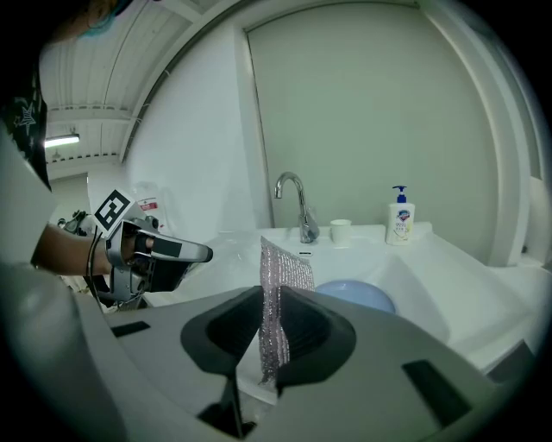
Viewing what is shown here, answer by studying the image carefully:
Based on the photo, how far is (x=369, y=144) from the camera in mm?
473

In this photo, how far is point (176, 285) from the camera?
173 mm

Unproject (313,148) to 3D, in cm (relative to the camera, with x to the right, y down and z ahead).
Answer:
(20.4, -37.4, 58.9)

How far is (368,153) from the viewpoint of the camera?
485 millimetres

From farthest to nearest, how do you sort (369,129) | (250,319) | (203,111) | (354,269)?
(203,111), (369,129), (354,269), (250,319)

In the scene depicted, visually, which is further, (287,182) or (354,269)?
(287,182)

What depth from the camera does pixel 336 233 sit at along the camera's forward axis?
0.420m

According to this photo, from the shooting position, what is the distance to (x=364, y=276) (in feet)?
1.187

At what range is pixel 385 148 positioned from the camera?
0.443 meters

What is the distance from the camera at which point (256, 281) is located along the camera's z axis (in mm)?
500

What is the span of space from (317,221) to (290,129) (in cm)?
52.2

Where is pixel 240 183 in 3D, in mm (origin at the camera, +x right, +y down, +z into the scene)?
(-165, -199, 628)

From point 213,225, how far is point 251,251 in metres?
0.397

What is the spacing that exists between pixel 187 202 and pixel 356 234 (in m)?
1.071

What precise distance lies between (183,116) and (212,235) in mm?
965

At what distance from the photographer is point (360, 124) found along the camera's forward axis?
46.4 centimetres

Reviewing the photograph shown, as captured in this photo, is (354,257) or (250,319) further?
(354,257)
